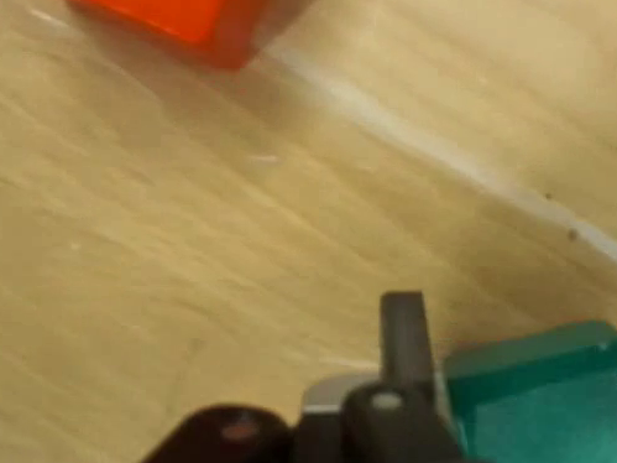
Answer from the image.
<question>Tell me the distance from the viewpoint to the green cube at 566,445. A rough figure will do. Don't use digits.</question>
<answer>One hundred sixty-two millimetres</answer>
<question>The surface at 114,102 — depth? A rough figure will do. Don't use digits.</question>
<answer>One hundred ninety-eight millimetres</answer>
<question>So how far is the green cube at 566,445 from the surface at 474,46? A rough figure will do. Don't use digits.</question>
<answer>Eighty-four millimetres</answer>
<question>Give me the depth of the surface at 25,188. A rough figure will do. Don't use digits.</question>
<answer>Two hundred one millimetres</answer>
